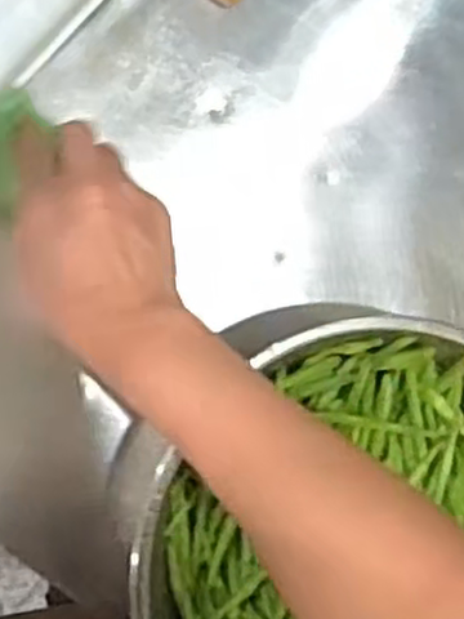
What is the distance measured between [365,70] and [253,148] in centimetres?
8.8

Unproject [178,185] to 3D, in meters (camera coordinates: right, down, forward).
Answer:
(-0.032, -0.075, 0.561)

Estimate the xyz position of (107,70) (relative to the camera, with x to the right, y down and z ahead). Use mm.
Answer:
(-73, -140, 539)

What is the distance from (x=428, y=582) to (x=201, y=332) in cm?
14.6

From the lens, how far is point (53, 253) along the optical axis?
1.456 feet

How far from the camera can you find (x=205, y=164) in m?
0.562

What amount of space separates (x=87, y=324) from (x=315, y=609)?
15.5 cm

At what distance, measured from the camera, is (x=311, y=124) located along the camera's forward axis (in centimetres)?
57.6

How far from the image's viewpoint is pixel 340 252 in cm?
58.0

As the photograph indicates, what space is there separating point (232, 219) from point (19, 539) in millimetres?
219

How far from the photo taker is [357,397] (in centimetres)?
53.3

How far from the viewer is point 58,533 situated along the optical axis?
54.4cm

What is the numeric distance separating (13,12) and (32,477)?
0.849 feet

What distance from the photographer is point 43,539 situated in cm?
54.3

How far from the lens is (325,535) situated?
36.8 centimetres

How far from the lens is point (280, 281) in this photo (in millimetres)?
575

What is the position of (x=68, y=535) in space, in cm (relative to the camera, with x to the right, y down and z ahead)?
(-9.2, 12.5, 54.4)

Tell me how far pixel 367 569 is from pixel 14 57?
1.051ft
